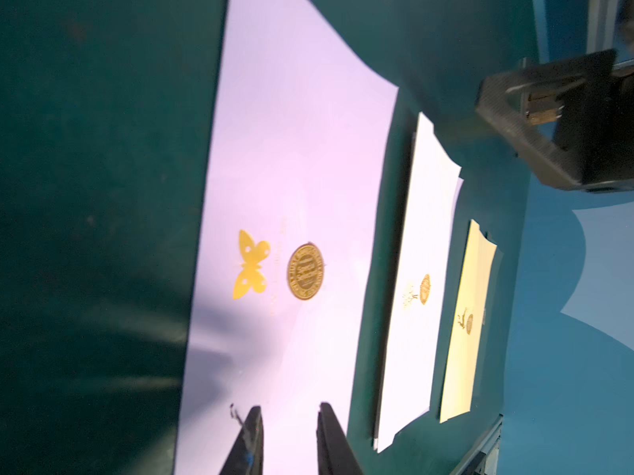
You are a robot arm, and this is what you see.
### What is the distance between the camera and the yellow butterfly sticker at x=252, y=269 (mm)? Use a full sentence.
Measured from the camera, the yellow butterfly sticker at x=252, y=269 is 103 mm away.

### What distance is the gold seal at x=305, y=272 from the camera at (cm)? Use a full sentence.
The range from the camera to the gold seal at x=305, y=272 is 12.5 cm.

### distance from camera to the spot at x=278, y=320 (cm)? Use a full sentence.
Looking through the camera, the spot at x=278, y=320 is about 11.4 cm away.

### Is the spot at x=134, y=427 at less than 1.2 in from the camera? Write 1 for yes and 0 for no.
0

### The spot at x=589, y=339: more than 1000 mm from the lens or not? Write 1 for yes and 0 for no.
0

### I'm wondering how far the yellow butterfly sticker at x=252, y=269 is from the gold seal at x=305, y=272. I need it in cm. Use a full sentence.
The actual distance between the gold seal at x=305, y=272 and the yellow butterfly sticker at x=252, y=269 is close to 3.0 cm.

